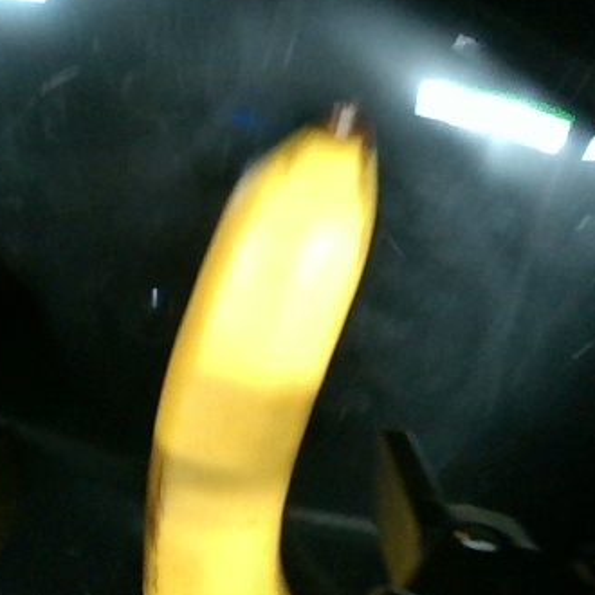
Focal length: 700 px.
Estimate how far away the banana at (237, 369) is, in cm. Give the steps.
Physical size: about 3.4 cm
Edge pixels: (169, 359), (321, 383)
Apparent size = sqrt((321 - 169)^2 + (383 - 359)^2) = 154 px
Distance from the camera = focal length * physical size / apparent size = 700 * 3.4 / 154 = 15.5 cm
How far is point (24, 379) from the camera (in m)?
0.194
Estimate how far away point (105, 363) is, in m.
0.193
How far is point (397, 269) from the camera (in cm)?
18.7
